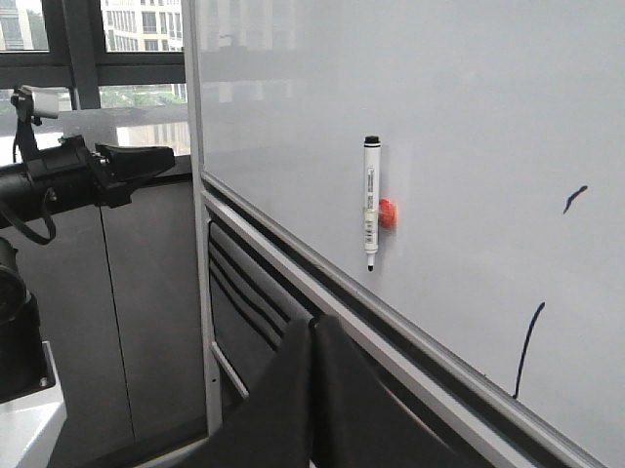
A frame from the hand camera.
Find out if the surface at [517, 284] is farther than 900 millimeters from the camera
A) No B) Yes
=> A
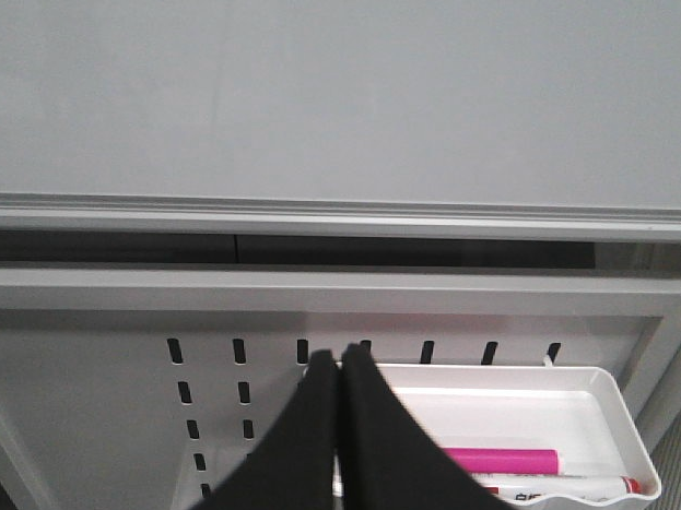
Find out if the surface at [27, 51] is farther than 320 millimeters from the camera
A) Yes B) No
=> B
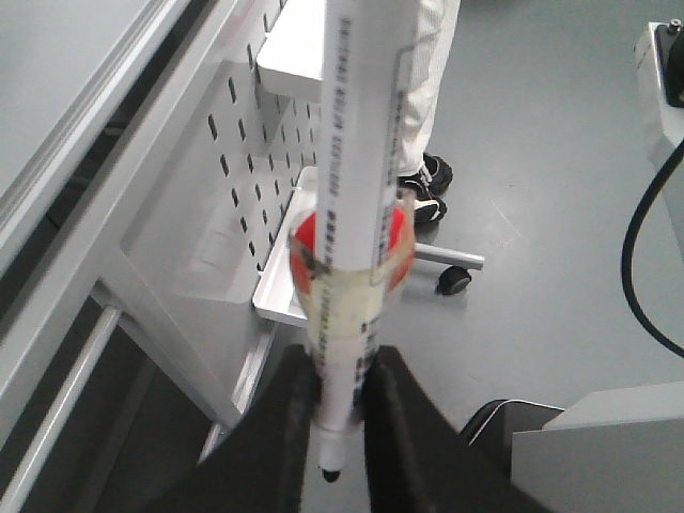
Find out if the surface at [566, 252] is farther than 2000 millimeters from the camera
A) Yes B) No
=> B
